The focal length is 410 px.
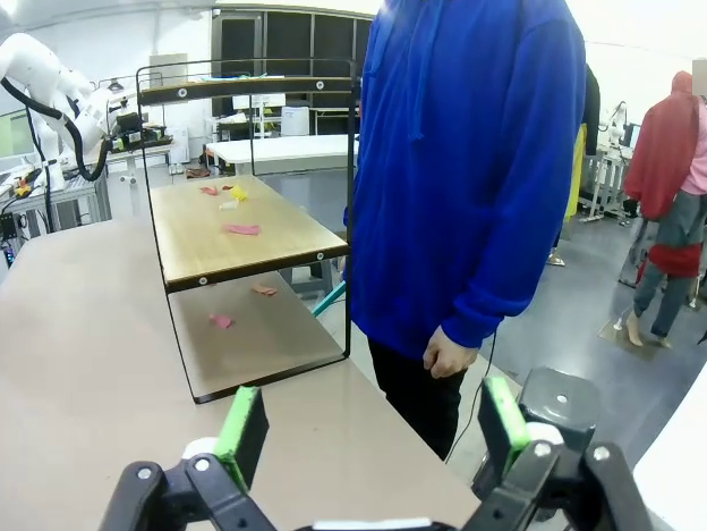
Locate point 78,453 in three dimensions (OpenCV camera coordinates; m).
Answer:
(-0.305, 0.205, 0.343)

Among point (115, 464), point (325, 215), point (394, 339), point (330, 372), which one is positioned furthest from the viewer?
point (325, 215)

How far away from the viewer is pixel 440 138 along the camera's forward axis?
1.767ft

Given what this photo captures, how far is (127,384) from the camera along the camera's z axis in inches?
17.85

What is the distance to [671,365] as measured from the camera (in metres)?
1.648

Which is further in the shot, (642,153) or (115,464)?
(642,153)

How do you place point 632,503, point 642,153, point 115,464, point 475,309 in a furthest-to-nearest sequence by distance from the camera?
point 642,153 → point 475,309 → point 115,464 → point 632,503

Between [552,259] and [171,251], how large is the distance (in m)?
2.974

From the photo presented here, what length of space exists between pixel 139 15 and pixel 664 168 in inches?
265.89

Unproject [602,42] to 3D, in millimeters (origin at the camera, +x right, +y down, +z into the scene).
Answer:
(3466, -3143, 4338)

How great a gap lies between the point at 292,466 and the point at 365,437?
0.085 metres

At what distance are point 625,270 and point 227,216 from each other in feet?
9.855

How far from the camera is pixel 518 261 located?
0.520 meters

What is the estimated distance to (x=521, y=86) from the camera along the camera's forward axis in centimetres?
45.2

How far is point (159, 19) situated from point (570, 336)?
672.5 centimetres

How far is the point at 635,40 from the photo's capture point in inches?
156.77

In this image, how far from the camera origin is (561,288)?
245.8cm

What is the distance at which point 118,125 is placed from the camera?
34.31 inches

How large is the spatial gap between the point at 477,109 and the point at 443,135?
6.1cm

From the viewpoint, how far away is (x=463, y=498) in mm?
334

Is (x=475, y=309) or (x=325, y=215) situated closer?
(x=475, y=309)

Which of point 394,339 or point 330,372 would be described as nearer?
point 330,372

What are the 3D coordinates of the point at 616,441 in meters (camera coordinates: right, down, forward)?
(1.048, 0.694, 1.272)
